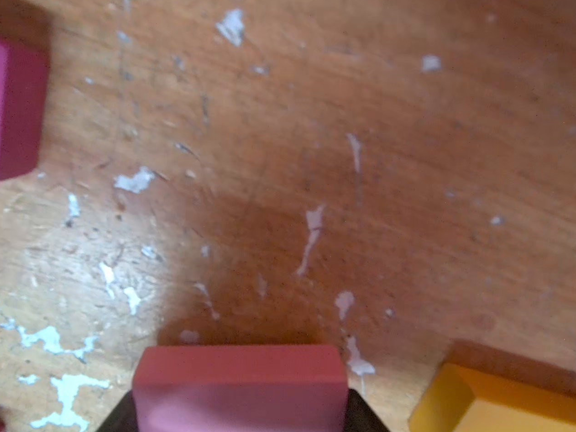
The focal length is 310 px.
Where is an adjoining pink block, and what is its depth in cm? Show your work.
Pixel: (225, 401)
Endpoints: (134, 402), (346, 402)
Size in the image = 346 - 134 = 212 px
Physical size ~ 5.9 cm
Distance = focal length * physical size / size in the image = 310 * 5.9 / 212 = 8.6 cm
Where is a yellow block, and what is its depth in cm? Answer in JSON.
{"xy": [499, 429], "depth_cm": 9.9}
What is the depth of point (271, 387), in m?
0.085
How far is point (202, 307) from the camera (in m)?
0.103
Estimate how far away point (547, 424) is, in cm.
9.8
